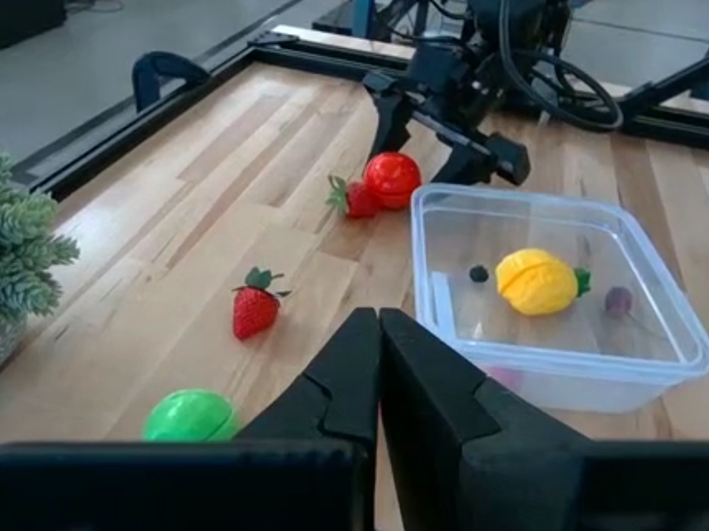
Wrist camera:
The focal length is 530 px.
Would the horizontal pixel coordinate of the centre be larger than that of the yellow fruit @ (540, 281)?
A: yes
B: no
B
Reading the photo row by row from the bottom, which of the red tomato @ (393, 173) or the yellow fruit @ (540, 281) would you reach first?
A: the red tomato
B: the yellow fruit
B
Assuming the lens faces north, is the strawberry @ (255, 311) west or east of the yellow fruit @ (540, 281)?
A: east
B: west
B
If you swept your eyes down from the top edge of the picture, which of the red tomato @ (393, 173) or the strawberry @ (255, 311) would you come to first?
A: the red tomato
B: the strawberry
A
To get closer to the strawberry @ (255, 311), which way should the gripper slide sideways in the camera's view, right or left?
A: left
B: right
A
